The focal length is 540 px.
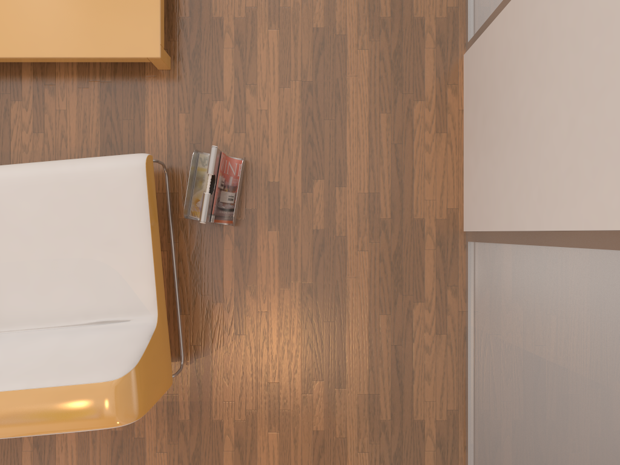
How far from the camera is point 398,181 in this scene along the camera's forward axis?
6.99ft

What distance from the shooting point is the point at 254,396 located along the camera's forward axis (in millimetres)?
2132

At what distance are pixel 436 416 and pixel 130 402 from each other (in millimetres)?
1210

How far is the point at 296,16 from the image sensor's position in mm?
2133

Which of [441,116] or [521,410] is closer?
[521,410]

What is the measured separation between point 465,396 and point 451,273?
0.49 m

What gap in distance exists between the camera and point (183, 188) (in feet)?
6.99

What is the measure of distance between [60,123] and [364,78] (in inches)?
48.0

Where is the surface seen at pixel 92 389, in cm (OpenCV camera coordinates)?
(-60, 43, 148)

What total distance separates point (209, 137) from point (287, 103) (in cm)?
33

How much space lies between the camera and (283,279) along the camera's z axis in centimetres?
213

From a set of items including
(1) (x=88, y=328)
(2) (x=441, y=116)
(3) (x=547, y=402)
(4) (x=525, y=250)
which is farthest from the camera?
(2) (x=441, y=116)

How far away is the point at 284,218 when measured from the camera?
6.99 ft

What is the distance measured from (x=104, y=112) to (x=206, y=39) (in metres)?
0.50

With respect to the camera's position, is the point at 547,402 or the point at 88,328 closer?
the point at 547,402

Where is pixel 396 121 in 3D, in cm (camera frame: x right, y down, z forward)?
(34, -44, 213)

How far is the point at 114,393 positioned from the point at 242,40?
1.40 metres

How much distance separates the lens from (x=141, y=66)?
2.13 m

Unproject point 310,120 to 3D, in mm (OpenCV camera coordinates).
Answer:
(1, -446, 2132)

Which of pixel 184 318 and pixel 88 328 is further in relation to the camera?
pixel 184 318

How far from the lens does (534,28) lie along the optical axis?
1457mm

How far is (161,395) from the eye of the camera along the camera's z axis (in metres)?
1.74

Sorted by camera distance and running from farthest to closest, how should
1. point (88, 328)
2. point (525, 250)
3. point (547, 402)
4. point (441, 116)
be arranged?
1. point (441, 116)
2. point (88, 328)
3. point (525, 250)
4. point (547, 402)
